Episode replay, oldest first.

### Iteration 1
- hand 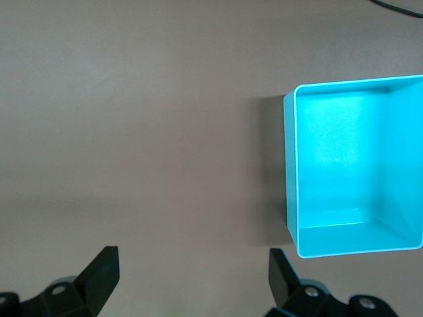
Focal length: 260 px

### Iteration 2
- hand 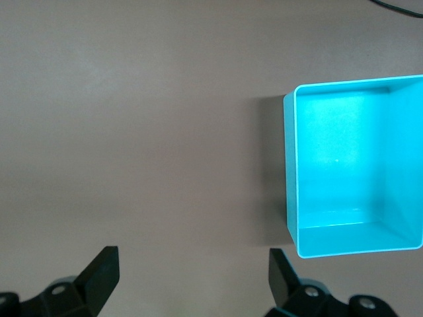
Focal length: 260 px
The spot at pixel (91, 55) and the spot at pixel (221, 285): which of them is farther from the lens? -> The spot at pixel (221, 285).
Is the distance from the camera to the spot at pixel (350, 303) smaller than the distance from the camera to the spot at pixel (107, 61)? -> Yep.

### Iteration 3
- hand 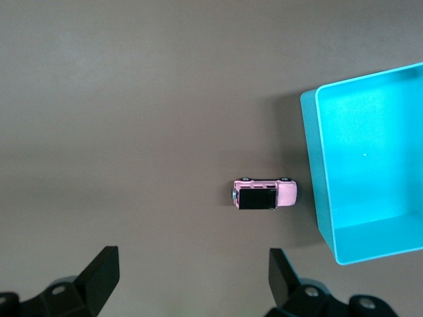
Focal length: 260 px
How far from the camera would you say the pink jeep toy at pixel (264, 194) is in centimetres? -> 47.9 cm.
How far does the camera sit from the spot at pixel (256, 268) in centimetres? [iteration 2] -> 59.9 cm.
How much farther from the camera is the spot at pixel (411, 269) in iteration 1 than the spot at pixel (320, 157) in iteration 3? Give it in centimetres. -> 16.9 cm.
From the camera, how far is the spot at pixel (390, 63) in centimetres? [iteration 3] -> 47.7 cm.
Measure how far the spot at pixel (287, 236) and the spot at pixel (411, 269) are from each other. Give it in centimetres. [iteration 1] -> 31.3 cm.
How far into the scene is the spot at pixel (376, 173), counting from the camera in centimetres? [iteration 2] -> 55.5 cm.
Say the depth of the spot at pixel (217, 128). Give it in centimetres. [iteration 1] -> 54.1 cm.
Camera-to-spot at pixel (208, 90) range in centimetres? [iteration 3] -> 48.6 cm.
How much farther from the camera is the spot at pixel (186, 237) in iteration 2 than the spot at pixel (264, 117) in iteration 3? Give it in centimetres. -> 8.5 cm.
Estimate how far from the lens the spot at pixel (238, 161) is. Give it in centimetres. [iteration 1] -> 55.4 cm.
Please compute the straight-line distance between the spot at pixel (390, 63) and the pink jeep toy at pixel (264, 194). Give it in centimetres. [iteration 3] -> 34.1 cm.
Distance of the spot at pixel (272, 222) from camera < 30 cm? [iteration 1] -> Nope.
